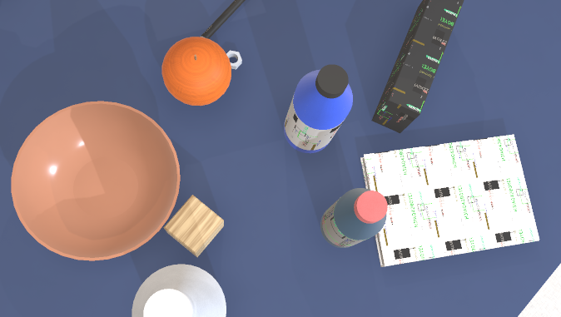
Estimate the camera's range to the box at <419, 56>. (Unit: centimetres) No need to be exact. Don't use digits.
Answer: sixty-nine centimetres
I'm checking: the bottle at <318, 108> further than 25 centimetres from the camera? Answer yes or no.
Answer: yes
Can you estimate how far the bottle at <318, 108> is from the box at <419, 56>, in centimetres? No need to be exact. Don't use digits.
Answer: sixteen centimetres
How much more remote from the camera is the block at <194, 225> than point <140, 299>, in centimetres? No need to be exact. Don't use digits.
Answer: sixteen centimetres
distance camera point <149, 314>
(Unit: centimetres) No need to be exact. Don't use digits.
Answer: thirty-nine centimetres
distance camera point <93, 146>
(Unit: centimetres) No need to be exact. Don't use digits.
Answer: seventy-one centimetres
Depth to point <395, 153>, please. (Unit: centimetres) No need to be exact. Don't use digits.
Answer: seventy-three centimetres
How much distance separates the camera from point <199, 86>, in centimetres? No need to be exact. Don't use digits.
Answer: sixty-eight centimetres
